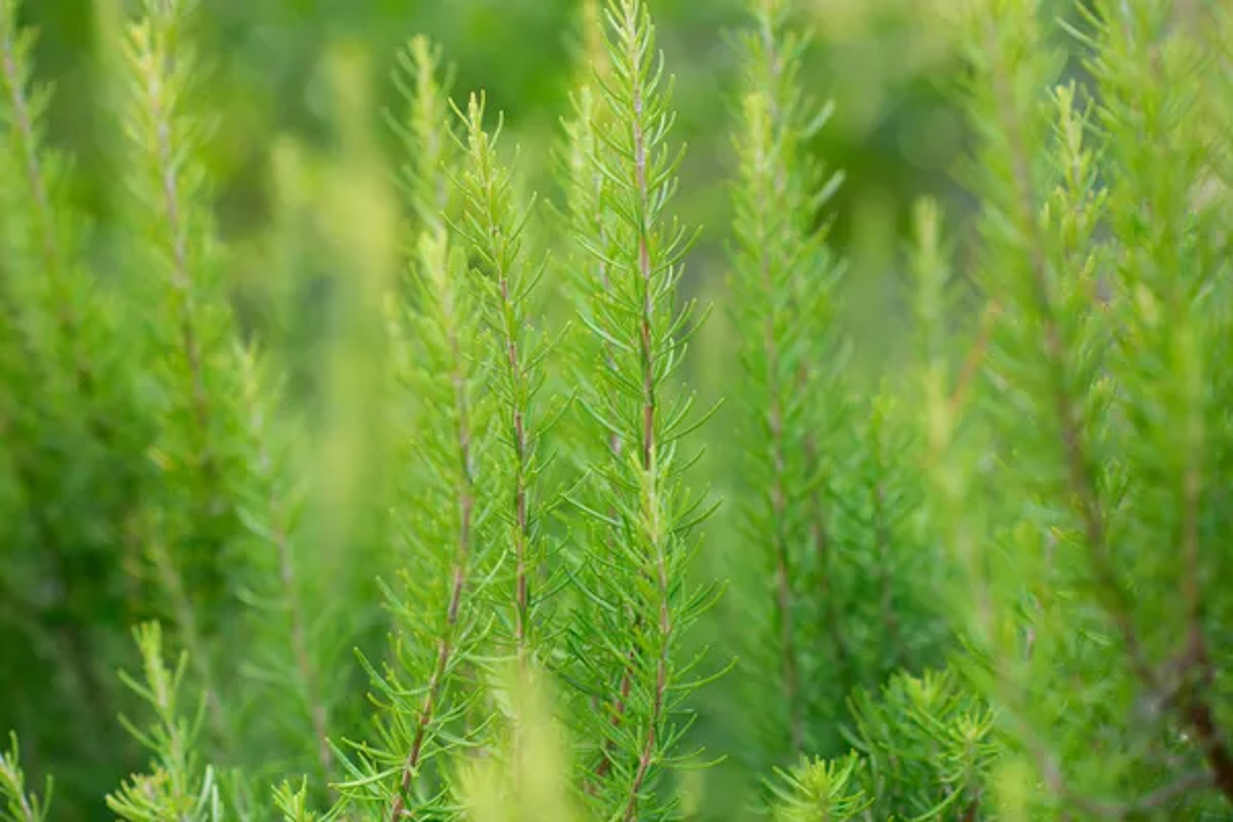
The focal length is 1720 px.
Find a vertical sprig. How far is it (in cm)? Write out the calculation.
Location: (510, 354)
Edge pixels: (481, 99), (527, 658)
Size in the image = sqrt((527 - 481)**2 + (658 - 99)**2) = 561 px
True size ~ 16.0 cm
Distance from the camera = focal length * true size / size in the image = 1720 * 16.0 / 561 = 49.1 cm
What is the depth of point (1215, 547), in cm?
43.3
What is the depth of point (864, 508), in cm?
64.3
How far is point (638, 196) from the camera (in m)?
0.488
